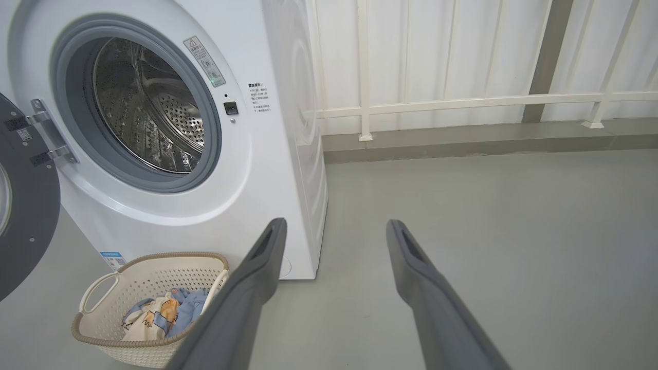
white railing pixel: <463, 100>
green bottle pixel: Not found.
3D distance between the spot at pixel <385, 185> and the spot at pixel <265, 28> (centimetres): 78.9
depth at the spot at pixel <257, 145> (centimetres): 45.8
